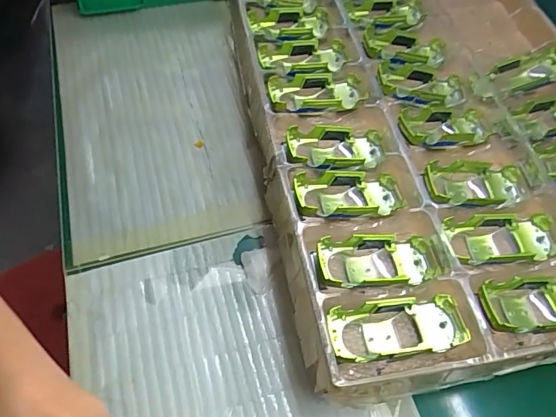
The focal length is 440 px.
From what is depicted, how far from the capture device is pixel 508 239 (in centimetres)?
51.0

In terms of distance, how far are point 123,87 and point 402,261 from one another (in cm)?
50.2

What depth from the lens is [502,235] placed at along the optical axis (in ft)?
1.674

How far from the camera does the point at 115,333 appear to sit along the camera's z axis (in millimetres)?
484

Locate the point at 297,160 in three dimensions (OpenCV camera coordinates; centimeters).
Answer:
(2.2, -5.5, 50.6)

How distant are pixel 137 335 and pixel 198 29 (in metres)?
0.553

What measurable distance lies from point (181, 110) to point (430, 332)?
0.470m

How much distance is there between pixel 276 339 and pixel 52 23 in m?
0.669

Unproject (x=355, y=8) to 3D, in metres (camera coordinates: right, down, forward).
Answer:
(0.126, -0.323, 0.715)

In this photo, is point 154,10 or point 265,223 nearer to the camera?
point 265,223

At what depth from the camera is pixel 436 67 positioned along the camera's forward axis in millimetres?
643

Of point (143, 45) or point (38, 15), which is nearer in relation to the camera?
point (143, 45)

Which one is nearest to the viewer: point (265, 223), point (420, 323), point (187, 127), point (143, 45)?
point (420, 323)

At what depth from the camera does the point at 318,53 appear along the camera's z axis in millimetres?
652

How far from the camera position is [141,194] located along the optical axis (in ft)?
1.949

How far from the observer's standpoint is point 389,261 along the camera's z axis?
491 mm

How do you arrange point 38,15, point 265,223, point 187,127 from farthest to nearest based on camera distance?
point 38,15 → point 187,127 → point 265,223

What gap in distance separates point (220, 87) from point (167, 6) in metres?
0.227

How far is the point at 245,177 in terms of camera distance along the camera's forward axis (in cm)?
61.4

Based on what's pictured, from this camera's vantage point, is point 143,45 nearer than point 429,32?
No

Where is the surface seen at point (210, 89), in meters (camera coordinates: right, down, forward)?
(-0.110, -0.192, 0.710)

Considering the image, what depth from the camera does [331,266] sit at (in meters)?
0.480

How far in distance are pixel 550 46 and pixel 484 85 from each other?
0.121 m
